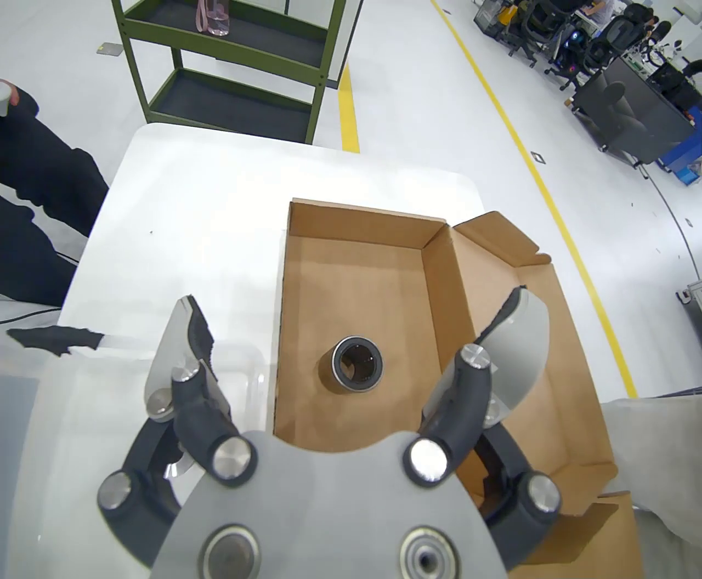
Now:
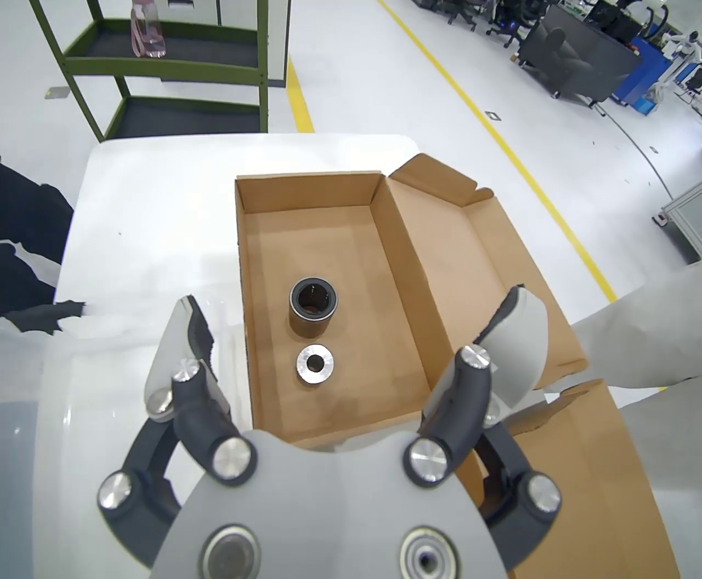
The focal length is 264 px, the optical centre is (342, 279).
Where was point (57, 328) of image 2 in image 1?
[66, 351]
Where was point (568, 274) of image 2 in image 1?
[585, 336]
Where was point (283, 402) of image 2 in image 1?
hidden
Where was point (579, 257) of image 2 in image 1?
[599, 320]
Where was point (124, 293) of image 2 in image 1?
[145, 303]
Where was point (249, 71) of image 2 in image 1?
[310, 70]
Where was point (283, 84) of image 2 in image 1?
[336, 85]
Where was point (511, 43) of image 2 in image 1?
[568, 87]
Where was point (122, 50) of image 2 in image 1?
[184, 21]
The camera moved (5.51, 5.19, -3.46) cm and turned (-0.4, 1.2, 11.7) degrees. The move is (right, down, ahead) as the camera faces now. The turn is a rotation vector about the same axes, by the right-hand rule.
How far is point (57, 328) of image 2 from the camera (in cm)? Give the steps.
In image 1: (66, 351)
Lens distortion: too large to triangulate
Depth by eye ≈ 22.0 cm
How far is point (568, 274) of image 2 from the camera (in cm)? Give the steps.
In image 1: (585, 336)
Lens distortion: too large to triangulate
Depth by eye ≈ 132.5 cm
